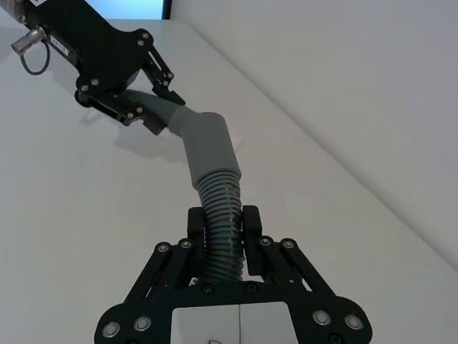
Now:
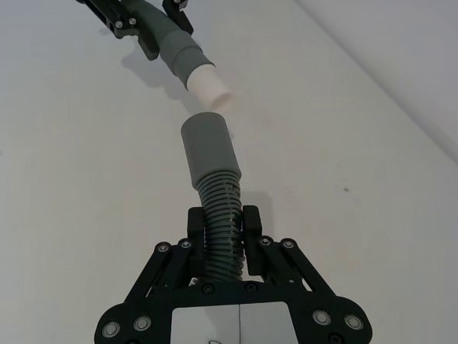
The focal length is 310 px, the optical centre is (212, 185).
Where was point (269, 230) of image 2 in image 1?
hidden
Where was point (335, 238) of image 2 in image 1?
hidden
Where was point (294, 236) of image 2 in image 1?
hidden
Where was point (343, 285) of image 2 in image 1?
out of view
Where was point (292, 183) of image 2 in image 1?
hidden
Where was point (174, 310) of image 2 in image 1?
on the gripper
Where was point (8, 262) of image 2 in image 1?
out of view
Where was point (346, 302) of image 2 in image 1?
on the gripper
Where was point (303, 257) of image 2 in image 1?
on the gripper
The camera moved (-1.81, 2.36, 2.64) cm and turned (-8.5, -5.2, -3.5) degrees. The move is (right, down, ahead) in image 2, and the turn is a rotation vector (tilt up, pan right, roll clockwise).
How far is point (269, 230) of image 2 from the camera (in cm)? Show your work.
Same point in image 1: hidden, so can't triangulate
Depth ≈ 23.0 cm
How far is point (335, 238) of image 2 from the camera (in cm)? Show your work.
Same point in image 1: hidden, so can't triangulate
Depth ≈ 23.0 cm
